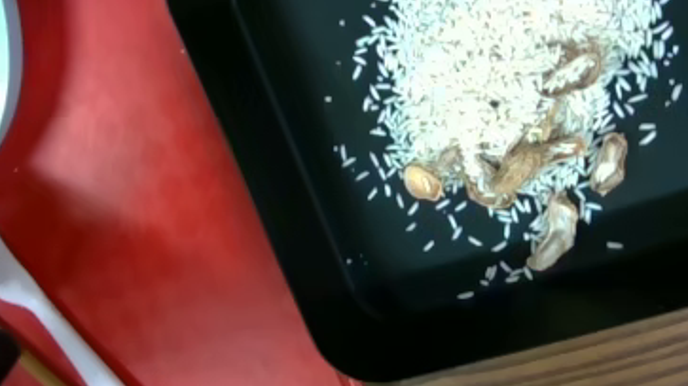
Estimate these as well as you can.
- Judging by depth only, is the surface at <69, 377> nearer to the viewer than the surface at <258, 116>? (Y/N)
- N
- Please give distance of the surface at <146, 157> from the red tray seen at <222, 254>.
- Approximately 5.6 cm
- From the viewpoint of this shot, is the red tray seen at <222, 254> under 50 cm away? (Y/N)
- Y
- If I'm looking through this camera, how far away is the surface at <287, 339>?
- Approximately 29.0 cm
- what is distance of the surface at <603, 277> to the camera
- Approximately 24.7 cm
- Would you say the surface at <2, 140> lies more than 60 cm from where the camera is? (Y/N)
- N
